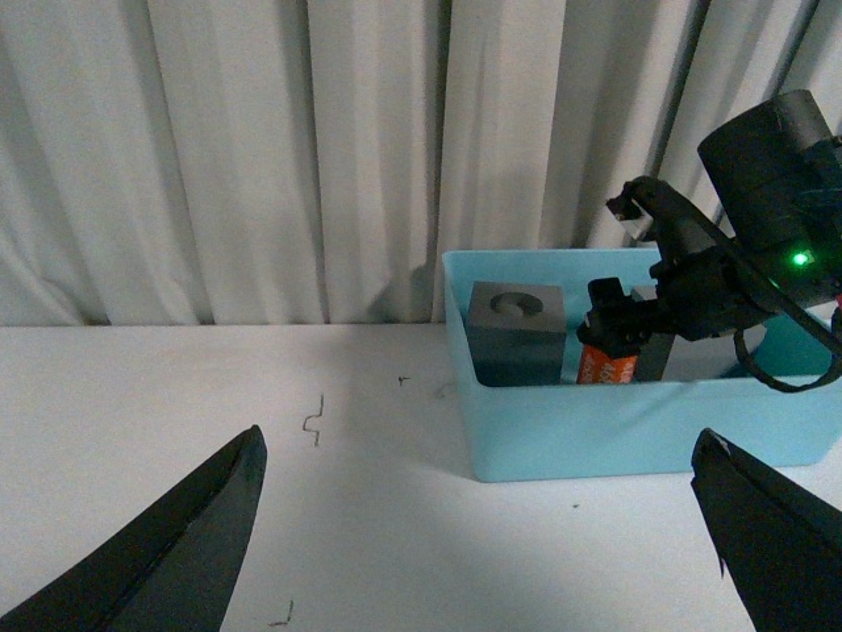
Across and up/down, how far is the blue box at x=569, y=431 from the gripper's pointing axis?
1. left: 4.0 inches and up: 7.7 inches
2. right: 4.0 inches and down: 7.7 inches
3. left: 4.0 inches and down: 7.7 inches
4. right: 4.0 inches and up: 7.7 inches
2. right: 4.0 inches and down: 7.7 inches
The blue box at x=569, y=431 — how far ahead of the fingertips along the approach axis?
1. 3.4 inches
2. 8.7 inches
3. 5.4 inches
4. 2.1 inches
2. 8.7 inches
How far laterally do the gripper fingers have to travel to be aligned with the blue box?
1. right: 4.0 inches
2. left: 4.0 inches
1. right: 4.0 inches
